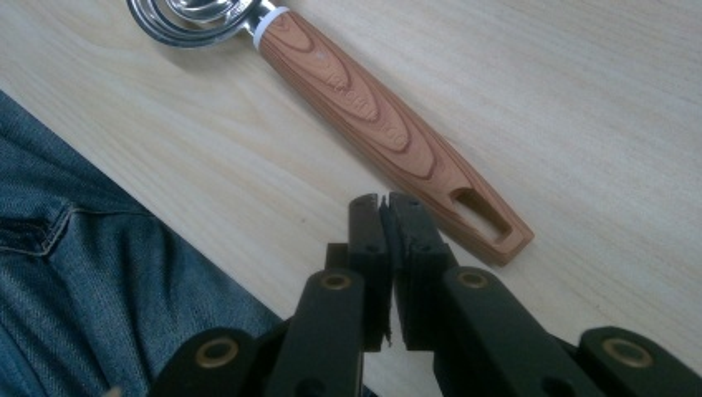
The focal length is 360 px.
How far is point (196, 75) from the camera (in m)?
0.159
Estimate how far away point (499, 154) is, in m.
0.130
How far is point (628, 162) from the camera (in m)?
0.121
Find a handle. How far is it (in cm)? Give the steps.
Pixel: (366, 111)
Opposite edges: (269, 22), (516, 252)
Apparent size = √((516 − 269)² + (252 − 22)²) = 338 px
True size ≈ 12.9 cm
Depth = focal length × true size ÷ apparent size = 360 × 12.9 ÷ 338 = 13.7 cm
